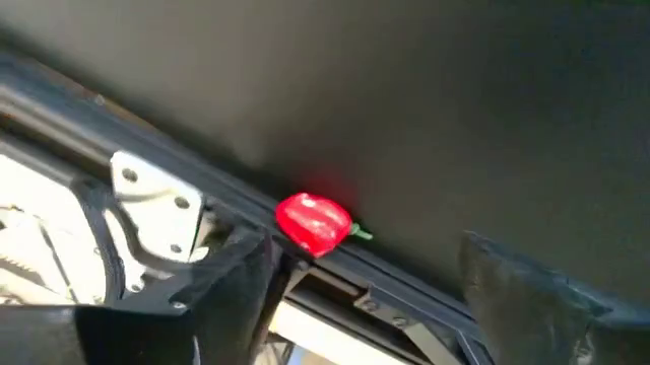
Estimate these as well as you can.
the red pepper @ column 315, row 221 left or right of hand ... left
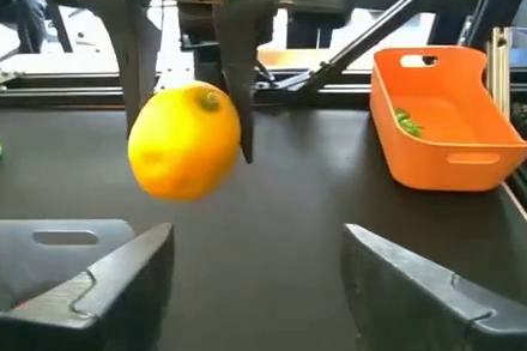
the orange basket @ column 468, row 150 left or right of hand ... right
